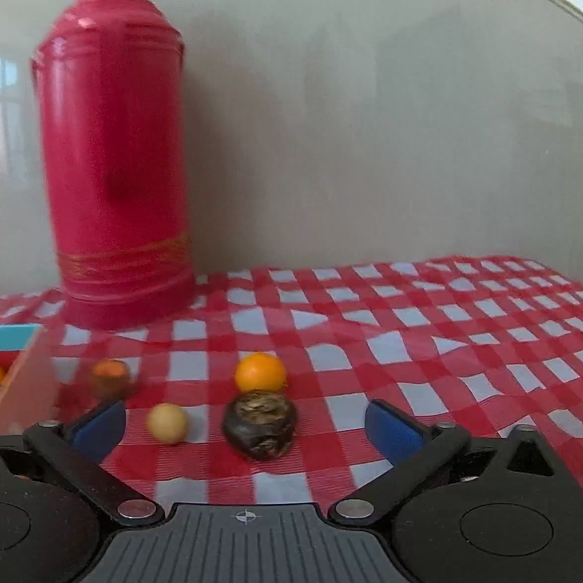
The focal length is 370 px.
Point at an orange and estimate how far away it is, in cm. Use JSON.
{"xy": [261, 371], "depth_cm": 24.2}
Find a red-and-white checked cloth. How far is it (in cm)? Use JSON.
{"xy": [493, 344], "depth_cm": 28.8}
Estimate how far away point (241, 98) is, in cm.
40.2
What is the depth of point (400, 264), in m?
0.47
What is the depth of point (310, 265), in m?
0.50
